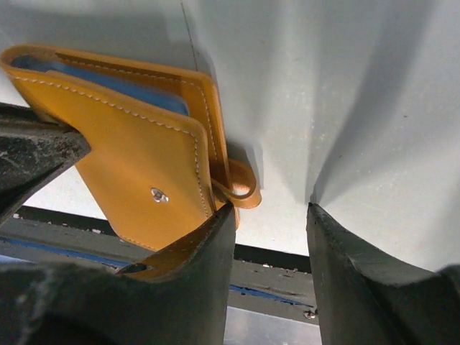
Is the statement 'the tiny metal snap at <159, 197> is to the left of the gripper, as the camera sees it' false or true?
true
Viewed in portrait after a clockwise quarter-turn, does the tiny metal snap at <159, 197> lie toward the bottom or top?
top
